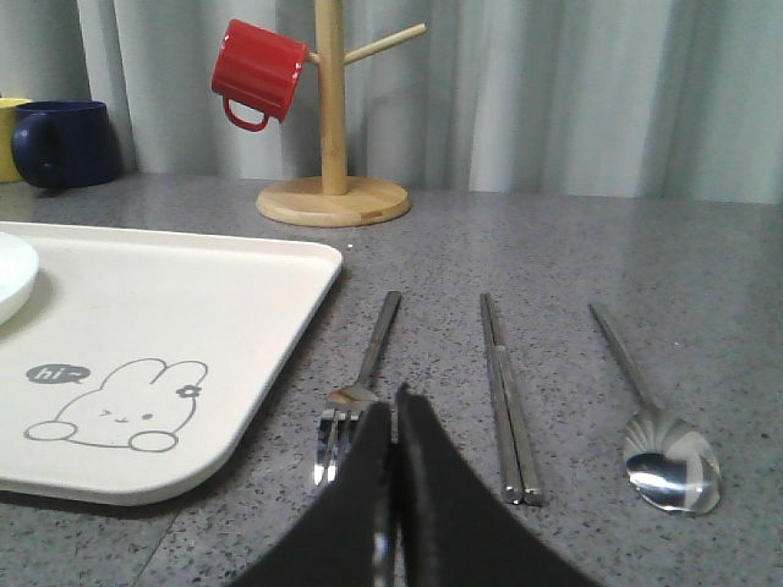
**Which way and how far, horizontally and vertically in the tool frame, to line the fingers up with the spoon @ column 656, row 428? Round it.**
11 cm to the right; 8 cm down.

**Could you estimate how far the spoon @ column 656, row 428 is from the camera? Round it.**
About 27 cm.

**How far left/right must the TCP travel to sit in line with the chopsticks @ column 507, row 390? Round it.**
5 cm to the right.

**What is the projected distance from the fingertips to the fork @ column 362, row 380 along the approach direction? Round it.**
About 17 cm.

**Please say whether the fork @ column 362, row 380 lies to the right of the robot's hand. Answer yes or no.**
No.

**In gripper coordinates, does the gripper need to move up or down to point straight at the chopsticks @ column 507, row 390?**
Down.

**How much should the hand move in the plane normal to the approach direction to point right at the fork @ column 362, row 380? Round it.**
2 cm to the left; 8 cm down.

